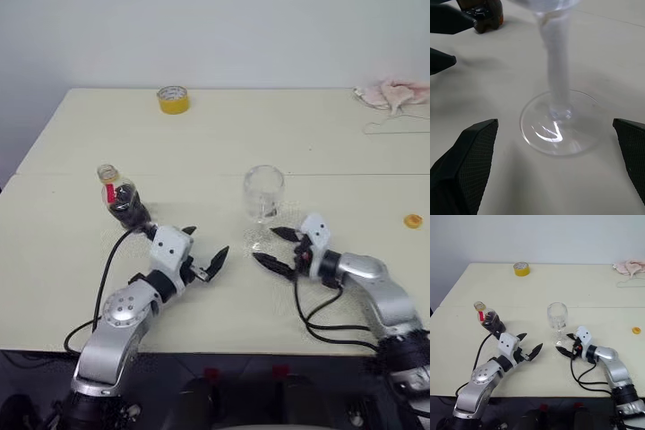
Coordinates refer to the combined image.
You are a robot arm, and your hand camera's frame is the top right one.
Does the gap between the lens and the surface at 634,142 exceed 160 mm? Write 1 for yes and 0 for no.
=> 0
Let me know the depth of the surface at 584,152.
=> 115 mm
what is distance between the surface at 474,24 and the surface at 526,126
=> 118 mm
